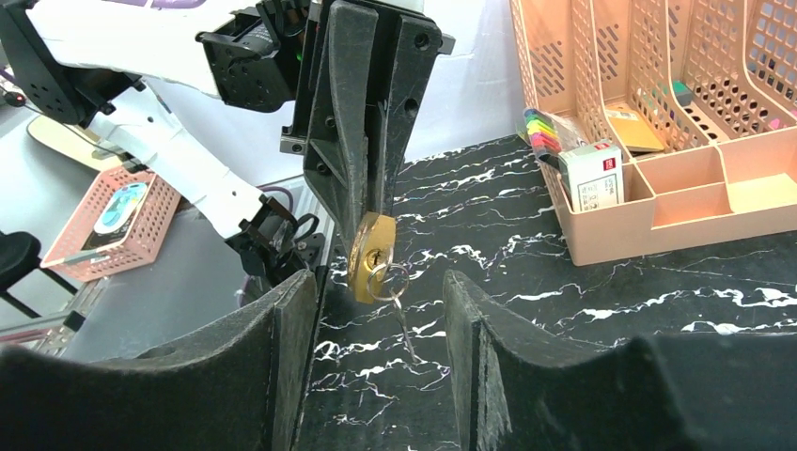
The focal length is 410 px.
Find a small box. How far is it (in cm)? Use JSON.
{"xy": [590, 163], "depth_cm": 42.2}
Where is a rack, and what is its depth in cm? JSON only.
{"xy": [607, 51], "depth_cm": 61.4}
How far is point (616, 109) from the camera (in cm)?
65.5
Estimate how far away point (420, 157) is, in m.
0.768
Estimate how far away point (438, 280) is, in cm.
54.3
